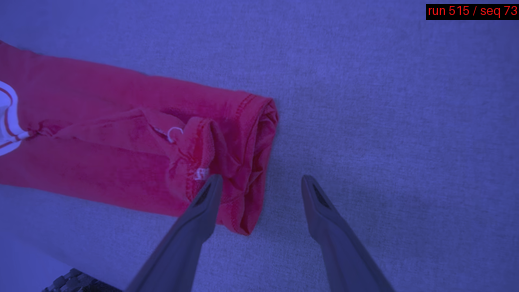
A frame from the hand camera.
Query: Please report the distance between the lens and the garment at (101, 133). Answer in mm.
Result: Approximately 170 mm.
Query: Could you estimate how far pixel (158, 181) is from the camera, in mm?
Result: 171 mm, roughly.
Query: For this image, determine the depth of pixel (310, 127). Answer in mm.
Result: It's roughly 161 mm from the lens.
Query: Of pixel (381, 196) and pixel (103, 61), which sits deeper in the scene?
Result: The more distant is pixel (103, 61).
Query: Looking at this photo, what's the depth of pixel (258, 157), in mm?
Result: 153 mm from the camera.
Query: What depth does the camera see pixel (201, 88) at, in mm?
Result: 160 mm.
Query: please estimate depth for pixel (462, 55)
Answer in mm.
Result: 148 mm, roughly.
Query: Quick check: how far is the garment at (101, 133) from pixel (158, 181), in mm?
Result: roughly 66 mm
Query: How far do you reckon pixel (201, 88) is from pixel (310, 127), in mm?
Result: Just about 92 mm.
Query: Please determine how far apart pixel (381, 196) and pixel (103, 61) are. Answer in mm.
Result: roughly 308 mm
